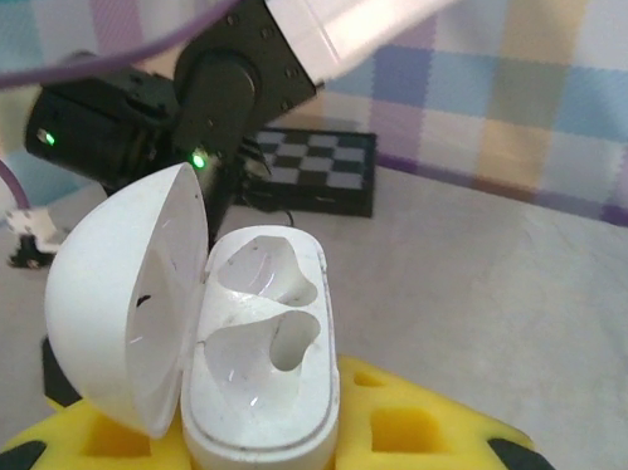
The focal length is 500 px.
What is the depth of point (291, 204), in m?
0.63
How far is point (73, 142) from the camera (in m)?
0.28
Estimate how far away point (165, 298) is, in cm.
6.6
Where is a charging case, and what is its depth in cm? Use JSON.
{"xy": [262, 383], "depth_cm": 6.4}
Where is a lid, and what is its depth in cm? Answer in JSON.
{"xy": [123, 313], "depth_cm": 5.4}
